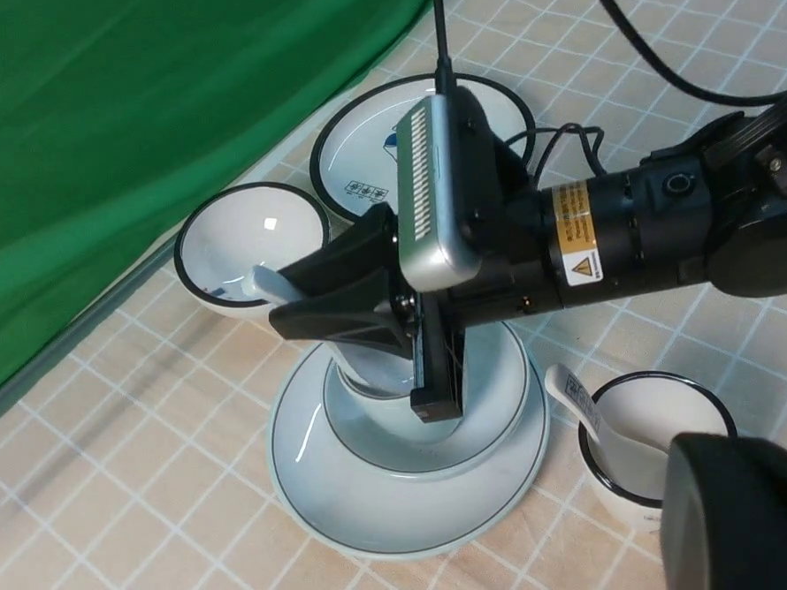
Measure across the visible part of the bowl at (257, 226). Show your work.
True size ≈ 11.2 cm
Edge pixels: (199, 300), (293, 187)
Size in pixels = √((293 - 199)² + (300 - 187)²) = 147 px
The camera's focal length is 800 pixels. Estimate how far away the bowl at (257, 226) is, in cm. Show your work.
Distance = focal length × true size / size in pixels = 800 × 11.2 / 147 = 61.0 cm
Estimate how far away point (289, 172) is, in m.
0.702
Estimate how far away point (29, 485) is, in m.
0.540
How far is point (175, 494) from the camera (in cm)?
51.9
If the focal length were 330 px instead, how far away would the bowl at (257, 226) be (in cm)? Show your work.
Distance = focal length × true size / size in pixels = 330 × 11.2 / 147 = 25.1 cm
